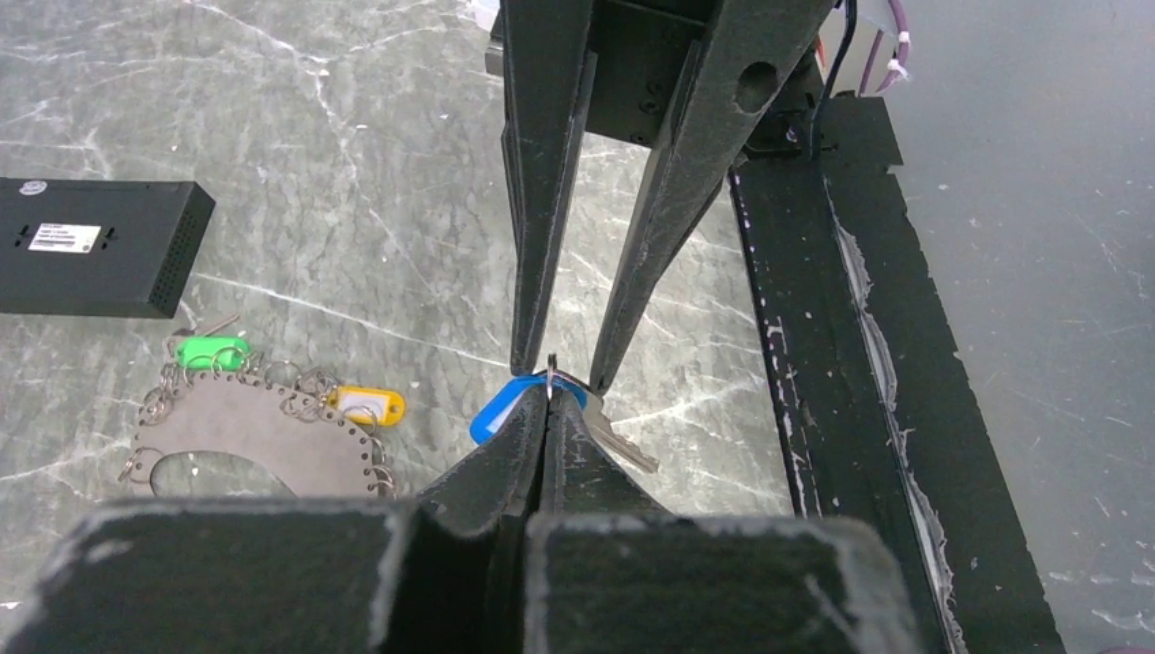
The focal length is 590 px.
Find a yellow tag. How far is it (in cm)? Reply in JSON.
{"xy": [354, 398], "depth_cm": 37.1}
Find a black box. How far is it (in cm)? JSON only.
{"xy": [102, 237], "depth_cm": 40.8}
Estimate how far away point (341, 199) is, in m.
0.441
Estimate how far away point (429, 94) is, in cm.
48.0
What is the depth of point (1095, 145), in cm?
42.4
